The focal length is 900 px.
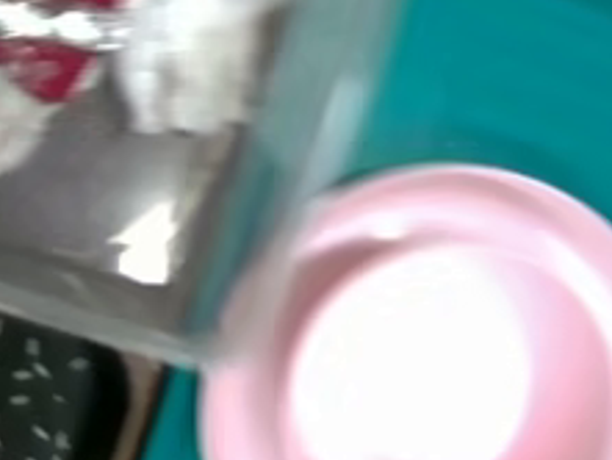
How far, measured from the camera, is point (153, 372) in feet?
1.142

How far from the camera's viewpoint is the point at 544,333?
0.339 metres

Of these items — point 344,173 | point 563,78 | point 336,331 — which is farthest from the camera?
point 563,78

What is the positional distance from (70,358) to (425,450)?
0.137 m

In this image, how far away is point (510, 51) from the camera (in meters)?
0.381

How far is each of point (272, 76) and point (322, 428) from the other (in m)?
0.128

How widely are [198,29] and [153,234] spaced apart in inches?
3.02

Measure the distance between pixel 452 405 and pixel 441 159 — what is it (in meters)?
0.096

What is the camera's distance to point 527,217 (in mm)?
359

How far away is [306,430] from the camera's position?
0.314 m

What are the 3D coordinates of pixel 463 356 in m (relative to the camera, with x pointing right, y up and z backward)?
(0.055, -0.046, -0.342)

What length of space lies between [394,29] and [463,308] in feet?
0.368

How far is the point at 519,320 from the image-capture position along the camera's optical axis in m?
0.337

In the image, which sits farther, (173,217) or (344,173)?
(344,173)

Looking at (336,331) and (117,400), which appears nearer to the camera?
(336,331)

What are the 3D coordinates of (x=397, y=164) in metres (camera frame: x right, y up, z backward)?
(0.033, 0.025, -0.371)

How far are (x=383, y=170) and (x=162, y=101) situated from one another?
0.096 metres

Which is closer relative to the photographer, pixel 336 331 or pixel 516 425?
pixel 336 331

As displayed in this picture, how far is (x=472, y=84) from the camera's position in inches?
14.87

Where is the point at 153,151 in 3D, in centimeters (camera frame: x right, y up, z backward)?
(-5.7, 3.0, -33.5)

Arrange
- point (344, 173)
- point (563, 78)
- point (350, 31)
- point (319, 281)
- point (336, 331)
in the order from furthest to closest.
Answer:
point (563, 78)
point (344, 173)
point (319, 281)
point (336, 331)
point (350, 31)

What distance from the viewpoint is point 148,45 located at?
0.319 m

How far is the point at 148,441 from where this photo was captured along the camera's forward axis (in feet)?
1.128
